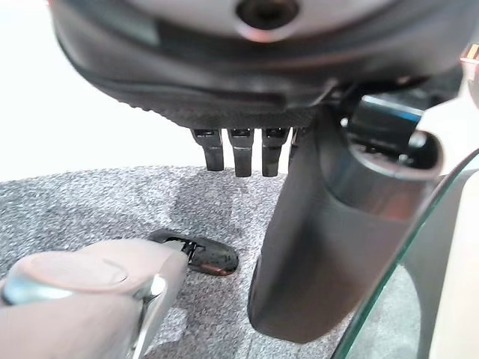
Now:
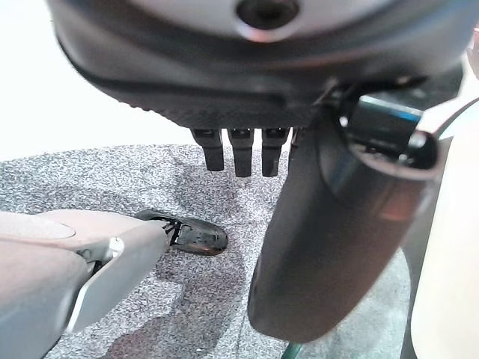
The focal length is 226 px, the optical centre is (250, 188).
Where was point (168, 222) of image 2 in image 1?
[183, 243]
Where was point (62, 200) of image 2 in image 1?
[81, 218]
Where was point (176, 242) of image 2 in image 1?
[190, 263]
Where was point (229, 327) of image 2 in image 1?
[237, 350]
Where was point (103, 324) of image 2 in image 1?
hidden
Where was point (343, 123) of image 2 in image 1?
on the gripper
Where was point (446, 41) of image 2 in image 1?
on the gripper
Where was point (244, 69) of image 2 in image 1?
on the gripper
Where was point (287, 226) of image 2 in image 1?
on the gripper
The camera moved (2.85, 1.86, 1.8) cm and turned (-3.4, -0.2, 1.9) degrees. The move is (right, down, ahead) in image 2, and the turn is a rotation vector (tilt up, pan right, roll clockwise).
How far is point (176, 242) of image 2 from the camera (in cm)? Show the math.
Match in image 1: (190, 263)
Lens distortion: small
With the camera's turn undone = (190, 263) rotated by (3.4, 0.2, -1.9) degrees = (194, 250)
Parallax in x = 194 - 176 = 18 px
Pixels from centre = 194 - 250 = -56 px
Depth = (focal length × move right - pixels from centre × move ahead) / parallax = (226 × 2.85 - (-56) × 1.8) / 18 = (644.1 - (-100.8)) / 18 = 744.9 / 18 = 41.4 cm
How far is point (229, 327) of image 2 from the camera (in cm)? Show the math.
Match in image 1: (237, 350)
Lens distortion: small
With the camera's turn undone = (237, 350) rotated by (3.4, 0.2, -1.9) degrees = (243, 331)
Parallax in x = 243 - 229 = 14 px
Pixels from centre = 243 - 250 = -7 px
Depth = (focal length × move right - pixels from centre × move ahead) / parallax = (226 × 2.85 - (-7) × 1.8) / 14 = (644.1 - (-12.6)) / 14 = 656.7 / 14 = 46.9 cm
